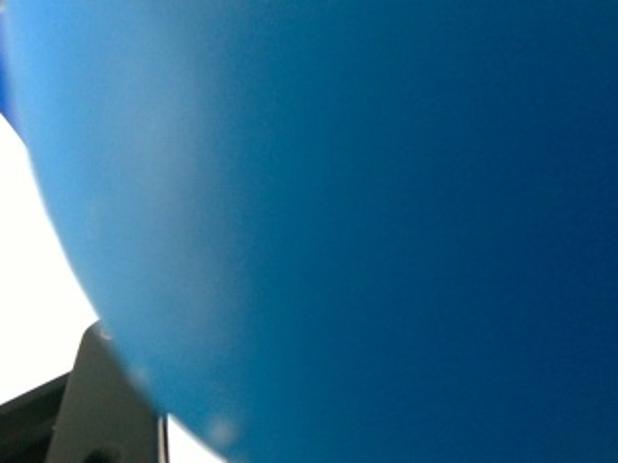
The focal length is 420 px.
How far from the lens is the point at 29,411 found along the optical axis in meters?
0.071

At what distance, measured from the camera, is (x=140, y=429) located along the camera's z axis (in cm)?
6.2

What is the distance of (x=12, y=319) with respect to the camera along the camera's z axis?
29.8 cm

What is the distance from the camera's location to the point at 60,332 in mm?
289

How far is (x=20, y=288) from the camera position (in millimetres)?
312

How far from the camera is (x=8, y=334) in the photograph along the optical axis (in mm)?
291

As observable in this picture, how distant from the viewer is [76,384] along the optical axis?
0.228ft

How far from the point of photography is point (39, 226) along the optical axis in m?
0.345

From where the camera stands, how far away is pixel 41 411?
7.2 cm
